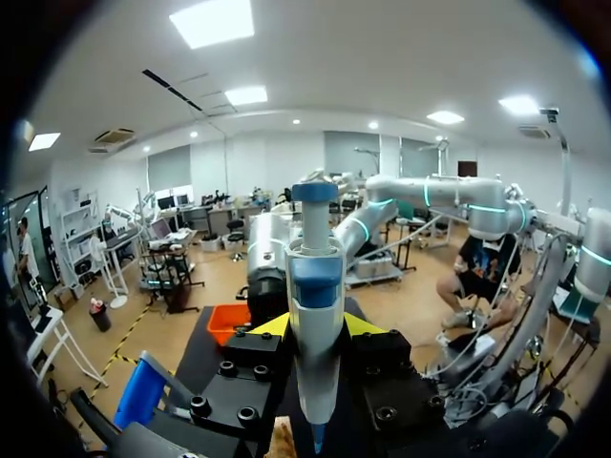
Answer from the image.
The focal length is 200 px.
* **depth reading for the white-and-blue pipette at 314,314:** 0.08 meters.
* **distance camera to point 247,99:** 2.49 meters.
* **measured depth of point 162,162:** 4.37 meters.
